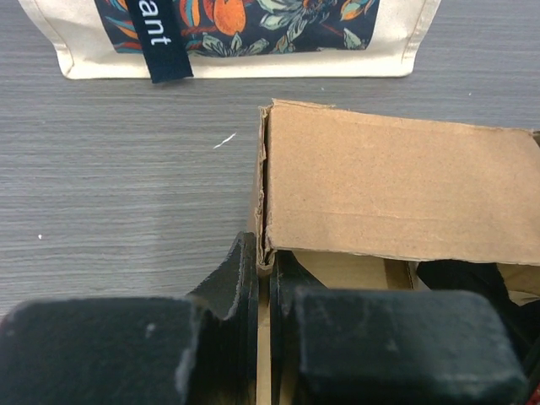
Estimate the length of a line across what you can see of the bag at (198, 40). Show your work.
Actual span: about 33.6 cm
Edge pixels: (51, 40), (420, 40)
Apparent span = 420 - 51 = 369 px
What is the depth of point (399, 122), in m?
0.116
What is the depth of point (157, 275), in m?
0.235
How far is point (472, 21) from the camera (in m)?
0.390
